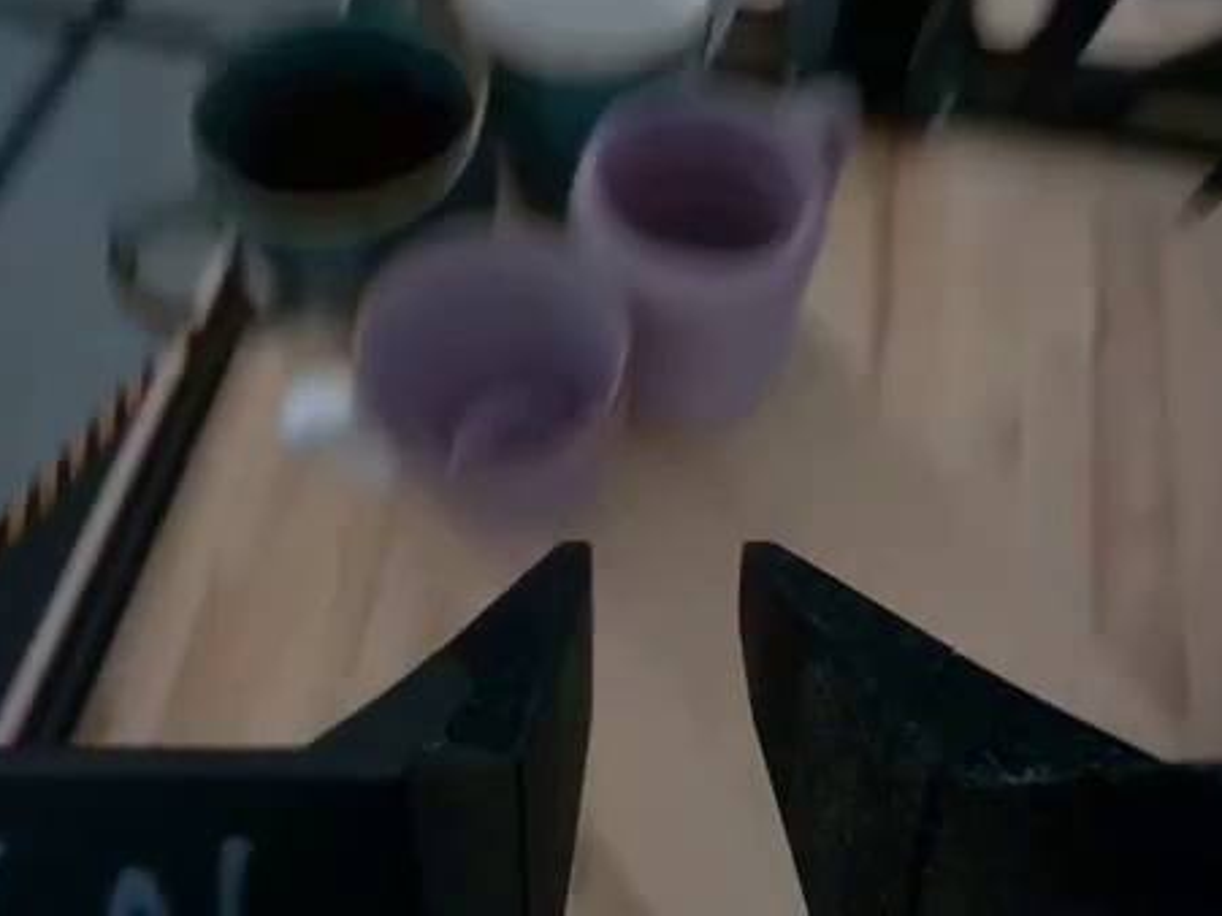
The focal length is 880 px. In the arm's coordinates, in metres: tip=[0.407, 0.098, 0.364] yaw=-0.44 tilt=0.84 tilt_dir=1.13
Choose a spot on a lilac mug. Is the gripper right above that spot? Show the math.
Lilac mug: pixel (713, 158)
Spot straight below the gripper: (631, 825)
Offset right in the image ≈ 0.029 m
Offset up in the image ≈ 0.199 m
Image right, in the arm's axes = (cos(yaw), sin(yaw)) = (cos(-0.44), sin(-0.44)) = (0.905, -0.426)
Image up, in the arm's axes = (-sin(yaw), cos(yaw)) = (0.426, 0.905)
Move = offset right × image right + offset up × image up = 0.029 × (0.905, -0.426) + 0.199 × (0.426, 0.905) = (0.111, 0.168) m
Goal = tip + move = (0.407, 0.098) + (0.111, 0.168) = (0.518, 0.266) m
Distance to move = √(0.111² + 0.168²) = 0.201 m
Lined up (within 0.02 m)? 0.201 ≥ 0.02, so no
